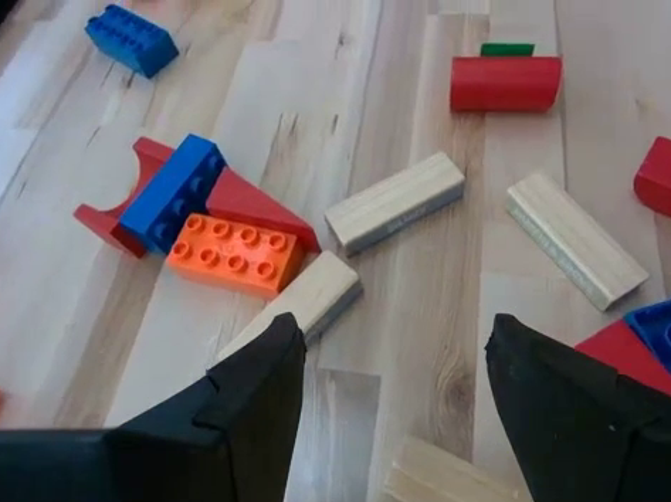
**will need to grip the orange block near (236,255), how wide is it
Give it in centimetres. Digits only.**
3.3

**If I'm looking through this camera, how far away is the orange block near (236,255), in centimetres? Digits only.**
23.3

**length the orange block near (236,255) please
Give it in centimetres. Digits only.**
6.5

